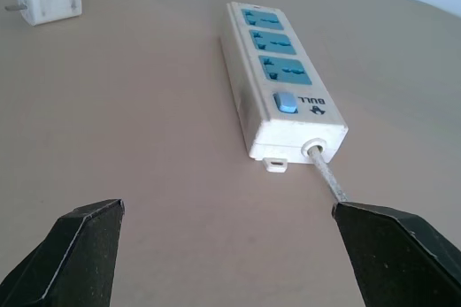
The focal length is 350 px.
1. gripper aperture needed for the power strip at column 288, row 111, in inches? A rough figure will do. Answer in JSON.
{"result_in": 3}
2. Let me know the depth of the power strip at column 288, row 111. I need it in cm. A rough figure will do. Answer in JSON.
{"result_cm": 23}
